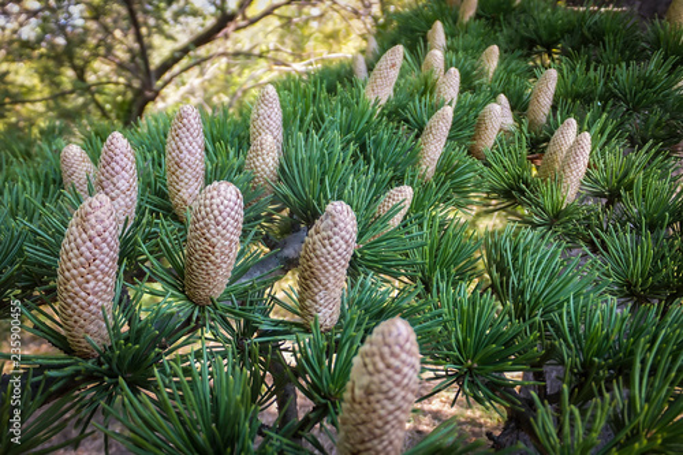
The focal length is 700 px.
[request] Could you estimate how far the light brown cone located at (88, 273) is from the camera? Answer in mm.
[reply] The depth is 293 mm.
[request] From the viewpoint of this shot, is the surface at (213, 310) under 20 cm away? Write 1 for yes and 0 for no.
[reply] 0
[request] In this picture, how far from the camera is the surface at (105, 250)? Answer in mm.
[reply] That's 294 mm.
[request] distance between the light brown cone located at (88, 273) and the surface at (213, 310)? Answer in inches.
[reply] Approximately 2.5 in.
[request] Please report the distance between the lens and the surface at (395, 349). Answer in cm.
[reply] 24.5 cm.
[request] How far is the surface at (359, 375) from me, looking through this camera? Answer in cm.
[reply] Approximately 25.0 cm.
